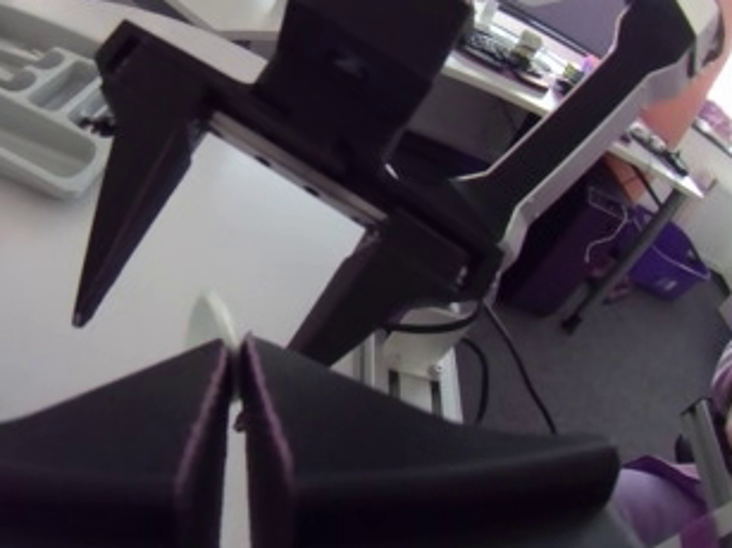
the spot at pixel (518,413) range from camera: 1.60m
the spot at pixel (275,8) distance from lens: 1.08m
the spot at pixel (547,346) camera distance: 1.87m
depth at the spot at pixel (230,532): 0.33m
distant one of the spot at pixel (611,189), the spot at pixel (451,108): the spot at pixel (451,108)
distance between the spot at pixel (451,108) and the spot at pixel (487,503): 2.52m
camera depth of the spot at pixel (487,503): 0.05m
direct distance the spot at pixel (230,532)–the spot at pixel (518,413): 1.41m
